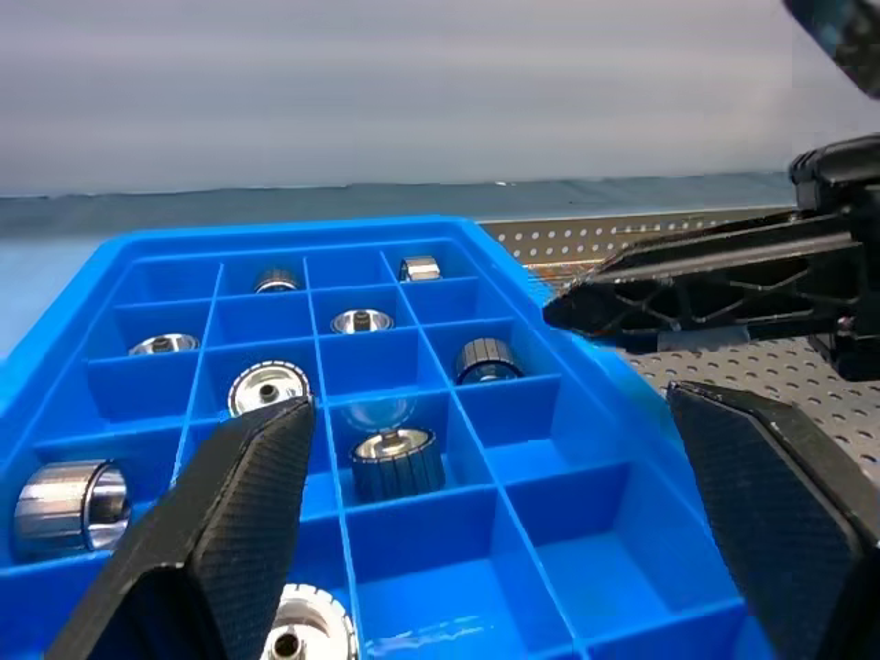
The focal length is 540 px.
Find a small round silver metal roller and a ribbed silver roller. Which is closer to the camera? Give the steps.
Small round silver metal roller: at (72, 509), depth ≈ 16.4 cm
Ribbed silver roller: at (484, 360), depth ≈ 25.4 cm
Compare the depths: 16.4 < 25.4
Closer to the camera: small round silver metal roller
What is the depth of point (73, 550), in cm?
16.5
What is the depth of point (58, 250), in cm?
44.7
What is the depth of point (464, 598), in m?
0.179
